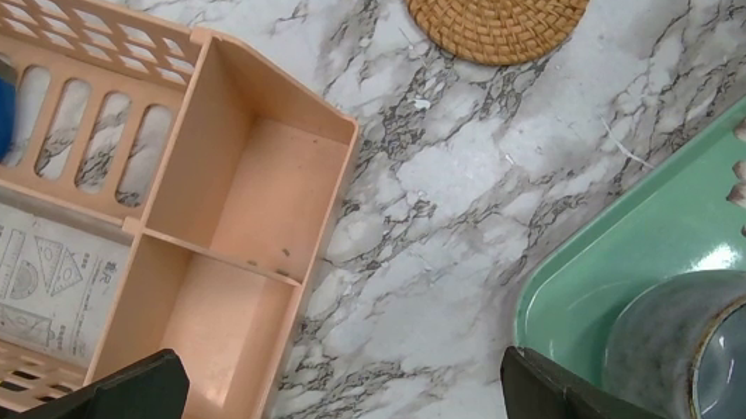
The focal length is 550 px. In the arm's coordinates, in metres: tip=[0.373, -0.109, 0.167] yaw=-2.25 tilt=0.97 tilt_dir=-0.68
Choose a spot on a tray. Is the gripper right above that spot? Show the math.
Tray: pixel (708, 211)
Spot straight below the gripper: (356, 352)
Gap right in the image: about 0.193 m
Gap up in the image: about 0.075 m
Image right, in the arm's axes = (cos(yaw), sin(yaw)) = (cos(-2.25), sin(-2.25)) = (-0.628, -0.778)
Image up, in the arm's axes = (-sin(yaw), cos(yaw)) = (0.778, -0.628)
Move = gap right * image right + gap up * image up = 0.193 * (-0.628, -0.778) + 0.075 * (0.778, -0.628) = (-0.063, -0.197) m
Target = tip + move = (0.373, -0.109) + (-0.063, -0.197) = (0.310, -0.306) m
Length of the move = sqrt((-0.063)^2 + (-0.197)^2) = 0.207 m
Lined up (within 0.02 m)? 0.207 >= 0.02, so no
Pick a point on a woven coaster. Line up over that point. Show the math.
Woven coaster: pixel (493, 4)
Spot straight below the gripper: (356, 352)
Gap right in the image: about 0.078 m
Gap up in the image: about 0.190 m
Image right, in the arm's axes = (cos(yaw), sin(yaw)) = (cos(-2.25), sin(-2.25)) = (-0.628, -0.778)
Image up, in the arm's axes = (-sin(yaw), cos(yaw)) = (0.778, -0.628)
Move = gap right * image right + gap up * image up = 0.078 * (-0.628, -0.778) + 0.190 * (0.778, -0.628) = (0.099, -0.180) m
Target = tip + move = (0.373, -0.109) + (0.099, -0.180) = (0.472, -0.289) m
Length of the move = sqrt(0.099^2 + (-0.180)^2) = 0.205 m
Lined up already (within 0.02 m)? 0.205 >= 0.02, so no
